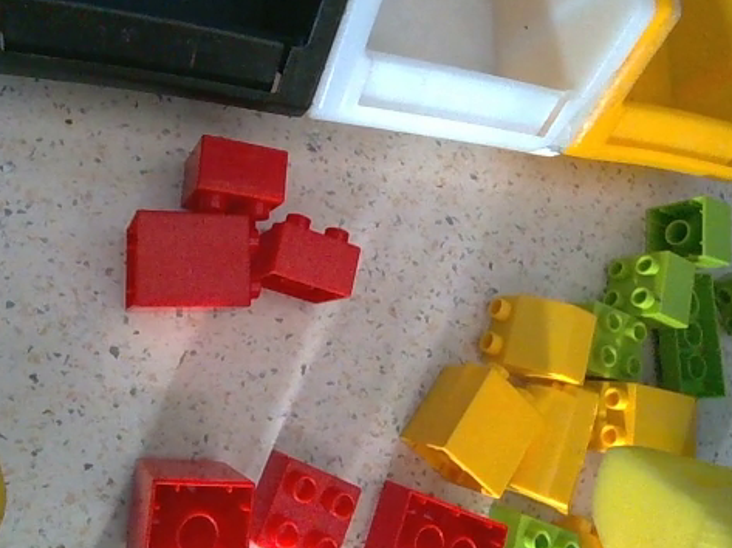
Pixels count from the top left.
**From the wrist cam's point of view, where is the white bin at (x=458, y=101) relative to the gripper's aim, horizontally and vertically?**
6.3 cm right, 1.9 cm up

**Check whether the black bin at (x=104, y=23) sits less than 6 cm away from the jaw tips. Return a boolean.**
False

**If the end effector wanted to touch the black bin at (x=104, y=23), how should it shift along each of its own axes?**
6.2 cm left, 5.2 cm up, 13.3 cm forward

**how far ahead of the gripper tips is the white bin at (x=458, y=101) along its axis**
17.2 cm

